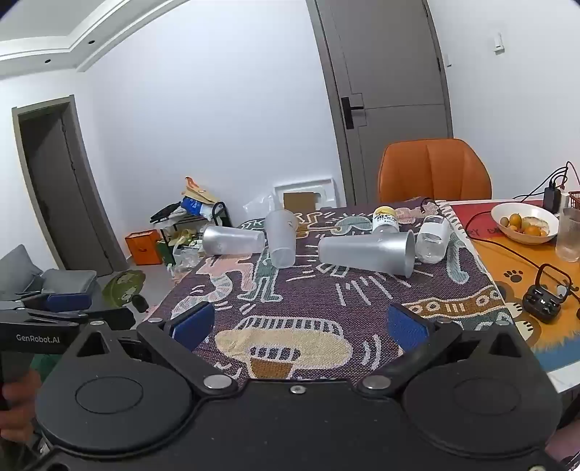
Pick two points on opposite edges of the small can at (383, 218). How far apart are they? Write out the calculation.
True span ~ 5.4 cm
Opposite edges: (372, 219), (396, 218)
Apparent span = sqrt((396 - 372)**2 + (219 - 218)**2) = 24 px
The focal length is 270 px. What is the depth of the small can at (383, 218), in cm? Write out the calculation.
Depth = focal length * true span / apparent span = 270 * 5.4 / 24 = 60.8 cm
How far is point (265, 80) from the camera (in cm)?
172.5
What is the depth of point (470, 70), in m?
1.074
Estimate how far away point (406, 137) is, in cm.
173.6
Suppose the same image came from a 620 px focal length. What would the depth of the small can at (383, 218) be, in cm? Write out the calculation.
Depth = focal length * true span / apparent span = 620 * 5.4 / 24 = 139.5 cm
